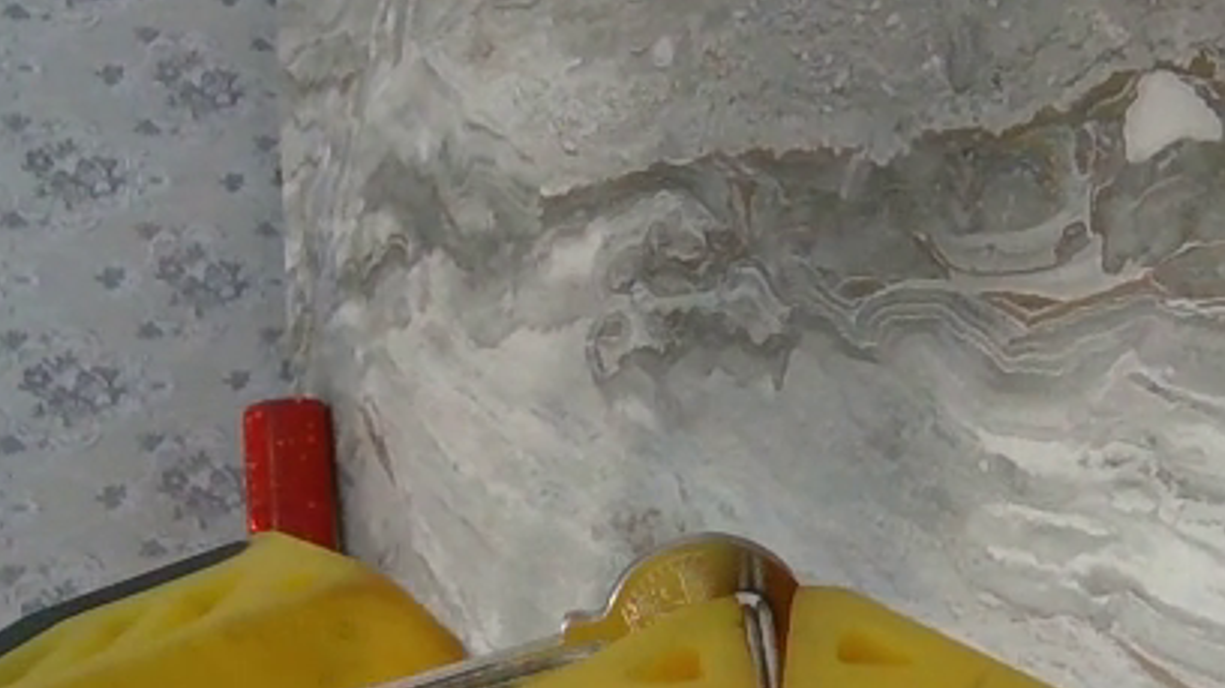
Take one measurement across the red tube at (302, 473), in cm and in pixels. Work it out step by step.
Real size ≈ 4.0 cm
Opposite edges: (244, 473), (334, 473)
Size in pixels = 334 − 244 = 90 px
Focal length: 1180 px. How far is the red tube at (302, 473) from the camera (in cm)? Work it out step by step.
Depth = focal length × real size ÷ size in pixels = 1180 × 4.0 ÷ 90 = 52.4 cm
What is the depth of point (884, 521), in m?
0.294
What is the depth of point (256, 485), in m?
0.549
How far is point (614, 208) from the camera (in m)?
0.394
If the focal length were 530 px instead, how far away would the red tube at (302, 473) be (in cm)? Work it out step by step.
Depth = focal length × real size ÷ size in pixels = 530 × 4.0 ÷ 90 = 23.6 cm
